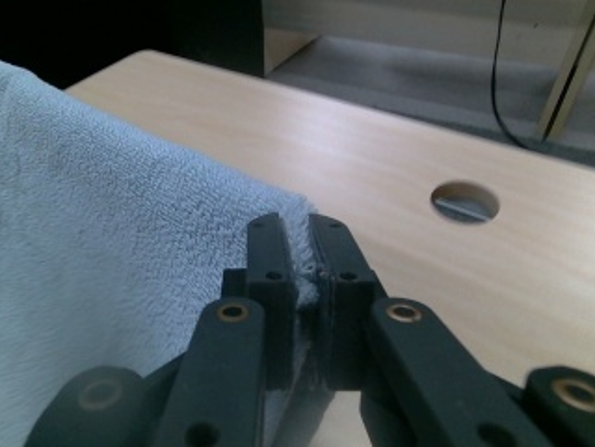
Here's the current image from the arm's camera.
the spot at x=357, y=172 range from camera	37.3 centimetres
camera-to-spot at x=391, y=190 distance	35.2 centimetres
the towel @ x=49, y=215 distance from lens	15.9 centimetres
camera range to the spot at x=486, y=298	27.4 centimetres
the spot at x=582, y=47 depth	119.3 centimetres
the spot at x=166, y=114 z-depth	48.4 centimetres
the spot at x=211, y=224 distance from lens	11.9 centimetres
